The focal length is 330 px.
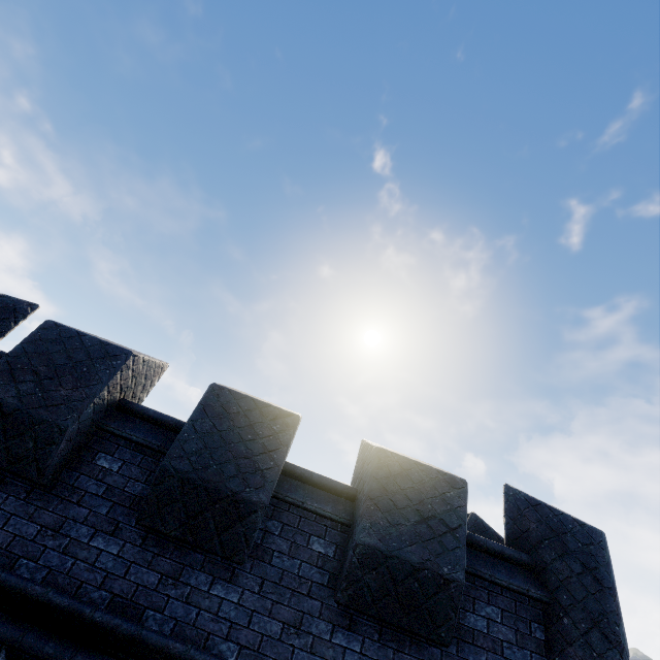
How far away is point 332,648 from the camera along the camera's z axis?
3686mm

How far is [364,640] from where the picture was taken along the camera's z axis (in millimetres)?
3773

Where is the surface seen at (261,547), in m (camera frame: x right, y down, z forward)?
(-0.85, 2.69, 4.09)

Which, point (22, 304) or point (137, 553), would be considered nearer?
point (137, 553)

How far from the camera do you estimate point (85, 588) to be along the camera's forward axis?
141 inches

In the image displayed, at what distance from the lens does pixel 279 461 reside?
422cm

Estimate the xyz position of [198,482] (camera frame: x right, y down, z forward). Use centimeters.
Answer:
(-156, 181, 393)

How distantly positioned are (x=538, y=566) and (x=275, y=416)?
421cm

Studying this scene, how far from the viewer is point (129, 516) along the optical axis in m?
4.02

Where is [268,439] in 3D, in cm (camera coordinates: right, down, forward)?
(-81, 145, 435)

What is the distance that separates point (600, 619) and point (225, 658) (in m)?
4.39

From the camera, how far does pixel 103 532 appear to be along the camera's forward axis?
388 cm

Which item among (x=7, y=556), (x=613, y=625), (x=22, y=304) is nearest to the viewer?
(x=7, y=556)

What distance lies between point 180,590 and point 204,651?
2.04ft

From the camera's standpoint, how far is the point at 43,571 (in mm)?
3588

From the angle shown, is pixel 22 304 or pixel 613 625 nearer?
pixel 613 625

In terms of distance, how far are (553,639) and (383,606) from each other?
2.28 m

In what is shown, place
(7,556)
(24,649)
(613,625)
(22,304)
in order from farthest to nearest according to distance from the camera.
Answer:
(22,304) → (613,625) → (7,556) → (24,649)

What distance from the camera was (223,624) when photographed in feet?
11.9

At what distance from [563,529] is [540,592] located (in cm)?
90

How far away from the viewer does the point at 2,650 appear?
3523mm

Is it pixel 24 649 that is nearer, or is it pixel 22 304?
pixel 24 649

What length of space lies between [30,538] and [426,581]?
4539 millimetres
